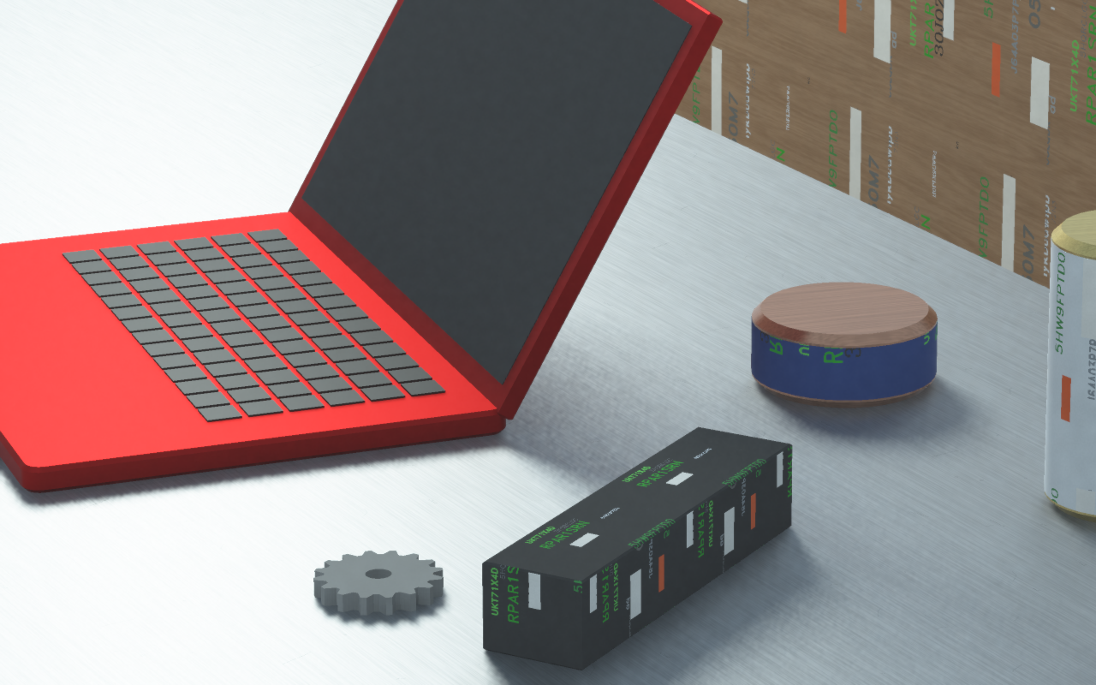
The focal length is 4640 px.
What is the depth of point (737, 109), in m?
3.13
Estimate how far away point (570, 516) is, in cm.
186.7
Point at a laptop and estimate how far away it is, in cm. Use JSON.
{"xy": [361, 262], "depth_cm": 225.4}
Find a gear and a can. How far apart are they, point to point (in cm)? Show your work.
Gear: at (378, 582), depth ≈ 188.1 cm
Can: at (843, 344), depth ≈ 208.7 cm
Offset across the image ≈ 22.3 cm
Depth offset = 208.7 - 188.1 = 20.6 cm
Total distance = sqrt(offset across the image^2 + depth offset^2) = sqrt(22.3^2 + 20.6^2) = 30.4 cm
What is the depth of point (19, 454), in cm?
201.6
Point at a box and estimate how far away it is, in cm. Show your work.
Position in the image: (635, 548)
Edge pixels: (600, 488), (674, 605)
Apparent size = sqrt((674 - 600)^2 + (605 - 488)^2) = 138 px
Real size ≈ 5.9 cm
Depth = focal length * real size / apparent size = 4640 * 5.9 / 138 = 198.4 cm
